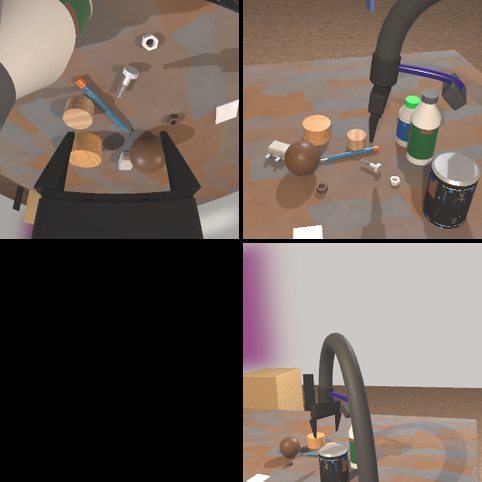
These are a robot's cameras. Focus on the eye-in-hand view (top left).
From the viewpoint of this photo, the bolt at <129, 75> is 18.4 centimeters away.
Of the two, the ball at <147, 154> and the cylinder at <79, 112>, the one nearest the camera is the cylinder.
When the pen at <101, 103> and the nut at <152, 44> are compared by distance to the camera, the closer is the nut.
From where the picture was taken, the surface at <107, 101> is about 23.5 centimeters away.
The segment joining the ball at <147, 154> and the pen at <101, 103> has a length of 10.1 centimeters.
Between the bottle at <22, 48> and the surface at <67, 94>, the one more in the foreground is the bottle at <22, 48>.
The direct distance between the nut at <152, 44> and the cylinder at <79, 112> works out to 12.2 centimeters.
